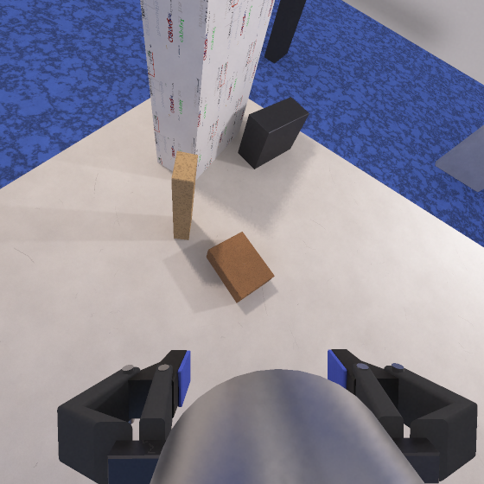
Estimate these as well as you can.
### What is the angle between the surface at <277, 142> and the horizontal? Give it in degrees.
90

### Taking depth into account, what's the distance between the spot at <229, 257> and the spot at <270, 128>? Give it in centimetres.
21.2

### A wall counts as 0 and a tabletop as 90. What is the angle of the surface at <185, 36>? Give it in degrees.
0

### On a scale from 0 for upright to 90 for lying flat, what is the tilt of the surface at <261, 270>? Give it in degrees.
90

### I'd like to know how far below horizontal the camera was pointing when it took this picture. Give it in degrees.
61

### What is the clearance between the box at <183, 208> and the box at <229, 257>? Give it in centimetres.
3.5

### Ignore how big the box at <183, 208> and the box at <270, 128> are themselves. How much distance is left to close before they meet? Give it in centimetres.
15.5

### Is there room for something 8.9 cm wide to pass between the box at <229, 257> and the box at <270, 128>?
Yes

